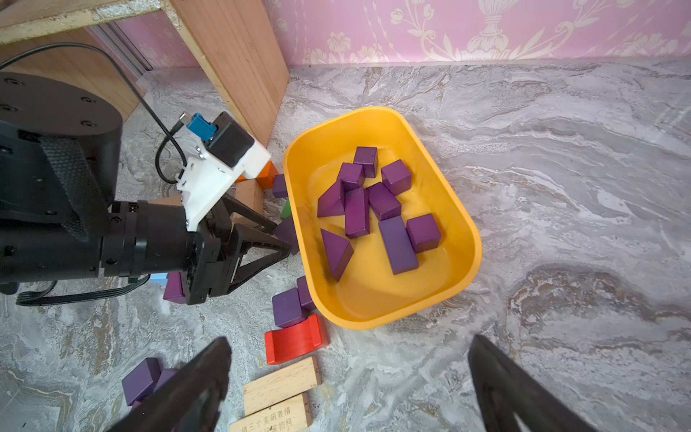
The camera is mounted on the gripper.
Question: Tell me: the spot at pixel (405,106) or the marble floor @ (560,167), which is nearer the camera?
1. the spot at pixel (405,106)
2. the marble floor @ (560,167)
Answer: 2

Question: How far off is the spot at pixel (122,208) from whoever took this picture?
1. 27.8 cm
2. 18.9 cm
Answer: 2

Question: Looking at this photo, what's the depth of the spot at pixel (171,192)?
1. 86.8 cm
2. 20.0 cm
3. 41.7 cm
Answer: 3

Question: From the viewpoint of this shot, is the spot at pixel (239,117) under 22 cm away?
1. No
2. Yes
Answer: 1

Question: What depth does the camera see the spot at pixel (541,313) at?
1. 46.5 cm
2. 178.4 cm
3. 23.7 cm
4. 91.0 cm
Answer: 3

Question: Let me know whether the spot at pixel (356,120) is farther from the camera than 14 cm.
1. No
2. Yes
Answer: 2

